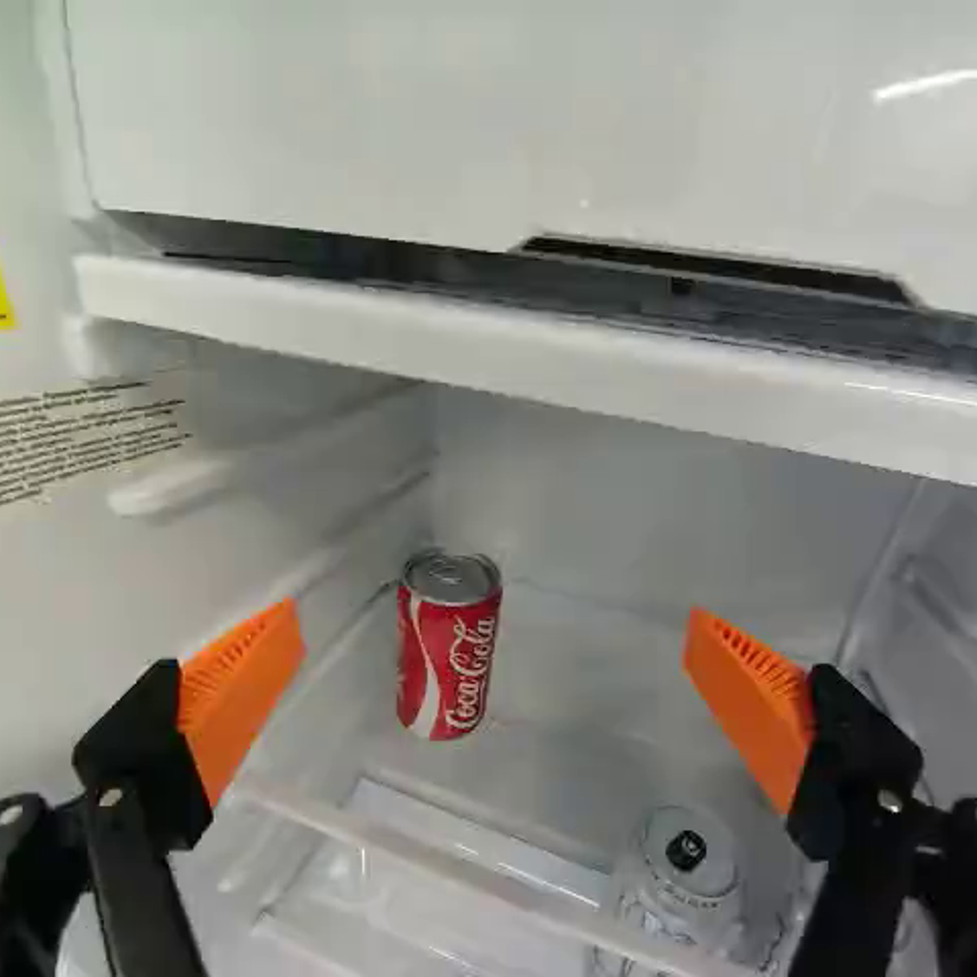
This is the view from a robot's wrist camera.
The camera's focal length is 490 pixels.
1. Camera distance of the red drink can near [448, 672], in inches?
I'd estimate 10.6 in.
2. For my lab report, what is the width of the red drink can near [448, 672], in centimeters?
5.2 cm wide.
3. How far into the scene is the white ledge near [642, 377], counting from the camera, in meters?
Roughly 0.106 m from the viewpoint.
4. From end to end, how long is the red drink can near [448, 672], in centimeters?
About 11.1 cm, I think.
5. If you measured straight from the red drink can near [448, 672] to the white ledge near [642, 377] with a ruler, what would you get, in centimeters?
That's roughly 20.9 cm.
